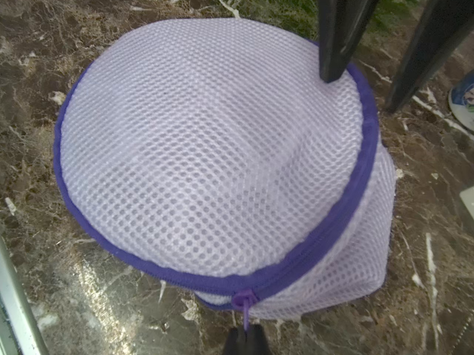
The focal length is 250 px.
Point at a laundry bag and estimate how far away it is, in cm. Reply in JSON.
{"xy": [226, 172], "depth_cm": 10.5}
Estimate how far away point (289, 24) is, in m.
0.290
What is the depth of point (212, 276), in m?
0.101
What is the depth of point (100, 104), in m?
0.126
